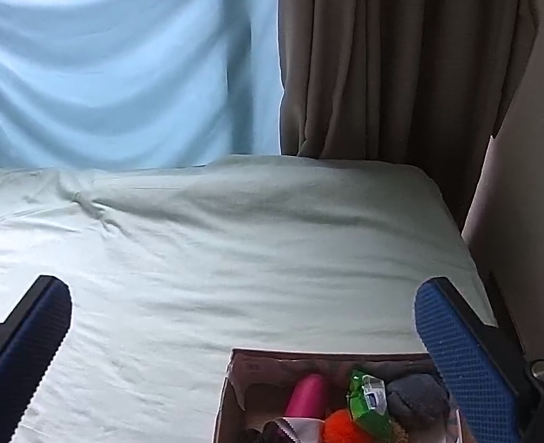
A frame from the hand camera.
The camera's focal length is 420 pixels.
> Point (356, 49) — depth?
That's 82 centimeters.
> What's the camera's distance to point (141, 72)?
107 centimeters.
> From this vantage point, how far off is point (85, 125)?
The camera is 117 centimeters from point (85, 125).
> Can you tell if point (474, 278) is more than 180 centimeters away from the camera? True or false?
false
> Check whether the distance from the camera to point (292, 346) exceeds 200 centimeters. True or false?
false
> Is point (181, 101) less than 200 centimeters out from the lens? True or false?
true
> At what distance from the camera does point (213, 355) appear?
Somewhere near 65 centimeters.
> How far off is point (141, 72) from point (356, 49)?
Straight line: 60 centimeters.
